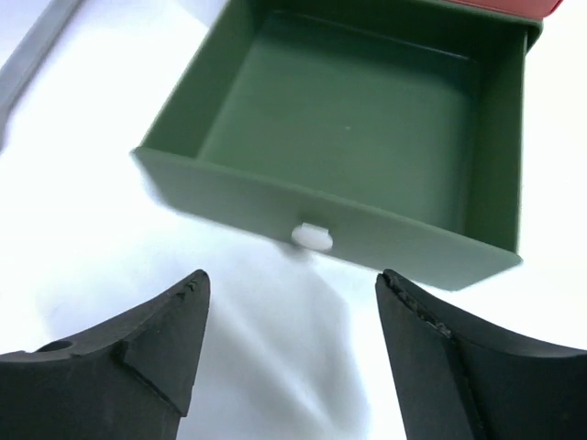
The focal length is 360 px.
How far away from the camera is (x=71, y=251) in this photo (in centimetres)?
21.0

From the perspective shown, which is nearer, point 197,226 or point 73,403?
point 73,403

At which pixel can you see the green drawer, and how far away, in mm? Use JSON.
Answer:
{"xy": [348, 119], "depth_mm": 259}

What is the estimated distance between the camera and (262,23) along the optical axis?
29.4cm

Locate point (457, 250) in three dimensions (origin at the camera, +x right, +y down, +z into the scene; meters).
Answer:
(0.073, 0.013, 0.165)

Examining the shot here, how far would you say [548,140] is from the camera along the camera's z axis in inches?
10.54

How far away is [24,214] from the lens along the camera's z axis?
0.717 ft

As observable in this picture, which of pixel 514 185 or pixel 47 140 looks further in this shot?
pixel 47 140

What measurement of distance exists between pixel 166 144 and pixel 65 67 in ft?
0.493

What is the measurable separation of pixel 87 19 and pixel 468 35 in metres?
0.304

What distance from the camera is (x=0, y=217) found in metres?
0.217

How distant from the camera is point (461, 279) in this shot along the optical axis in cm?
19.1

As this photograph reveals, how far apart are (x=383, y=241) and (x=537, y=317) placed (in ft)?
0.369

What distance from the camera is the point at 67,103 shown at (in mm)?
258

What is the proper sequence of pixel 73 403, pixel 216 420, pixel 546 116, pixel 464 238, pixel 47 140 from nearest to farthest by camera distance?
pixel 73 403, pixel 464 238, pixel 216 420, pixel 47 140, pixel 546 116

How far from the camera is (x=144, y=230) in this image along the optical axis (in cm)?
21.9

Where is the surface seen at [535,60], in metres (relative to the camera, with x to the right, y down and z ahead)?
(0.204, -0.140, 0.306)

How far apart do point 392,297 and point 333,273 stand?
0.283 feet
